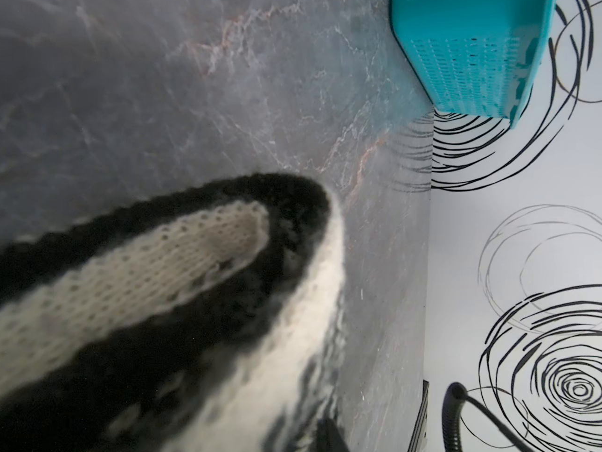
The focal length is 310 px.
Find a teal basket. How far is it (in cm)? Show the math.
Pixel: (471, 20)
Edges: (403, 49), (545, 49)
Size in the image = 545 - 403 = 142 px
True size: about 10.2 cm
Depth = focal length * true size / size in the image = 310 * 10.2 / 142 = 22.3 cm
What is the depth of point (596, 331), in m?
0.483
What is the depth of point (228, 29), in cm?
10.4
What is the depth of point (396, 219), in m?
0.324
